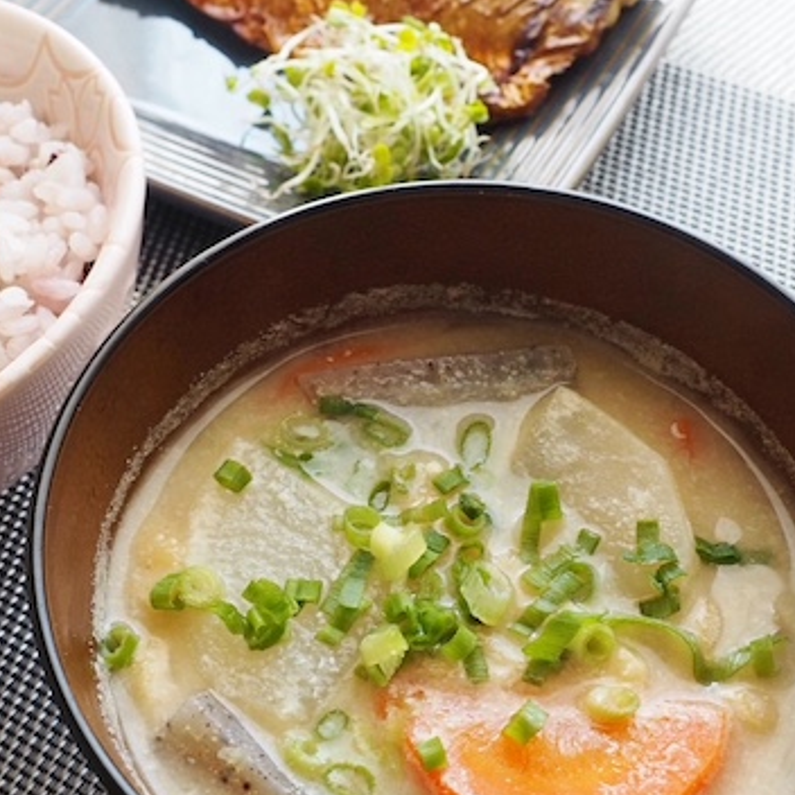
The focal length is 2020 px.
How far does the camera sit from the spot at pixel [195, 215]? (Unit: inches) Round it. 14 inches
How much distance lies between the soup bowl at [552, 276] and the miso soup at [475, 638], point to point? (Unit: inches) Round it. 2 inches
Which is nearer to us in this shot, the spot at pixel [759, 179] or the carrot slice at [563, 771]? the carrot slice at [563, 771]
